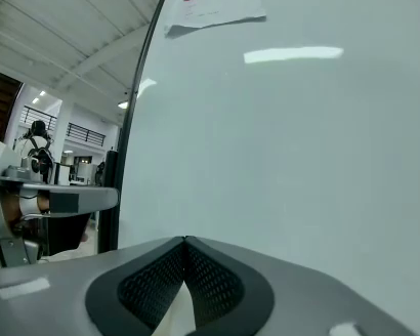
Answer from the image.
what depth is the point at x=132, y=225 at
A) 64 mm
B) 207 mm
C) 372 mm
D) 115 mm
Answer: B
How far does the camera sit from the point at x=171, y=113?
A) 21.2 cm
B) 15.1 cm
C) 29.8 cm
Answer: A
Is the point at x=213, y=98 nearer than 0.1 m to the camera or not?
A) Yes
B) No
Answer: B
